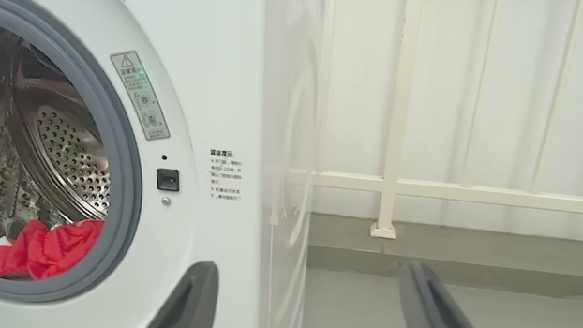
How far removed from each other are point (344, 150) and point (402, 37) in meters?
0.388

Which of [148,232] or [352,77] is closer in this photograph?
[148,232]

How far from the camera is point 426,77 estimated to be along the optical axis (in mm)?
1460

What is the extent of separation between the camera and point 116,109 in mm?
455

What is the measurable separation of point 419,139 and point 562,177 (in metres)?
0.461

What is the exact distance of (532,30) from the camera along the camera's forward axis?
137.6 cm

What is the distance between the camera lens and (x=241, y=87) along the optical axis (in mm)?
411

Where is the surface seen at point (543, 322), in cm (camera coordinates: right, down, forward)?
(63.3, 39.7, 110.5)

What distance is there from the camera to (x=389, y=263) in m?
1.297

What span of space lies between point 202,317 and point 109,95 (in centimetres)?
40.4

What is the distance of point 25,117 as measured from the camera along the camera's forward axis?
0.890 m

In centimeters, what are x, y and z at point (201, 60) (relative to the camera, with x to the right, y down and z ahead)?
(-7.8, -8.7, 41.2)

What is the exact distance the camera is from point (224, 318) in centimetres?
46.8

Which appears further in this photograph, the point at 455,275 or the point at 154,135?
the point at 455,275

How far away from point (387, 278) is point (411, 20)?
2.335ft

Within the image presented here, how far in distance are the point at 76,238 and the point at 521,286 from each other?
116.5cm

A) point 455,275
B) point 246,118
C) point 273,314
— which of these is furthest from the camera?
point 455,275

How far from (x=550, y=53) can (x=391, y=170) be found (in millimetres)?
557

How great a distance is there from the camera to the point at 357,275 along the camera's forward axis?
4.331ft

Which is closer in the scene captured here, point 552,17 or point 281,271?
point 281,271

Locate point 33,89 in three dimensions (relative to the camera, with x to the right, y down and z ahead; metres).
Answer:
(-0.477, -0.135, 0.869)

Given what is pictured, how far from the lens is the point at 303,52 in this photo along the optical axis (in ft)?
1.939

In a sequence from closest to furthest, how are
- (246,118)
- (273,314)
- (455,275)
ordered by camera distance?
(246,118)
(273,314)
(455,275)
